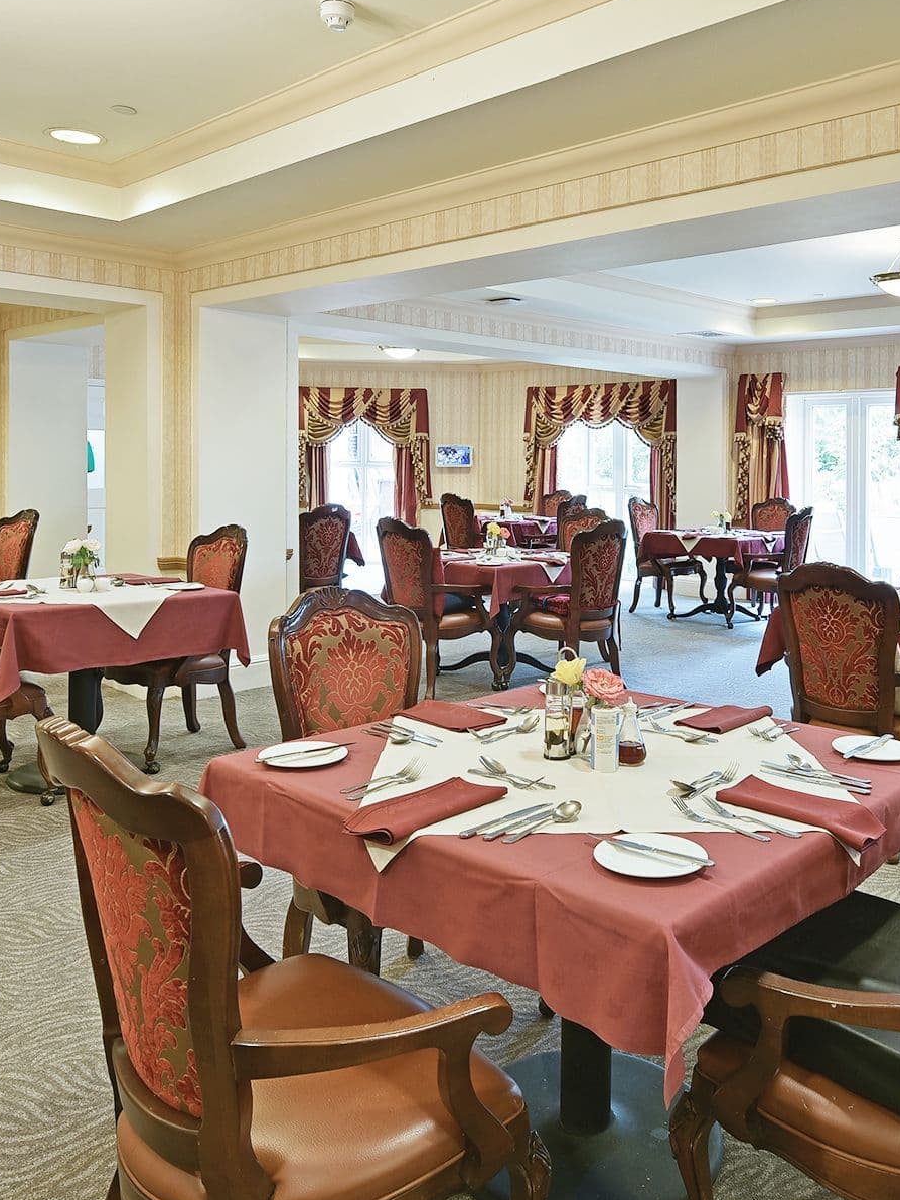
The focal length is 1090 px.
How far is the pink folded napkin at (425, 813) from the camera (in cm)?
200.2
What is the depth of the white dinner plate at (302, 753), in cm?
236.1
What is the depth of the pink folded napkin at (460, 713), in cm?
271.3
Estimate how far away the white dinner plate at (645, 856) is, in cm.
176.4
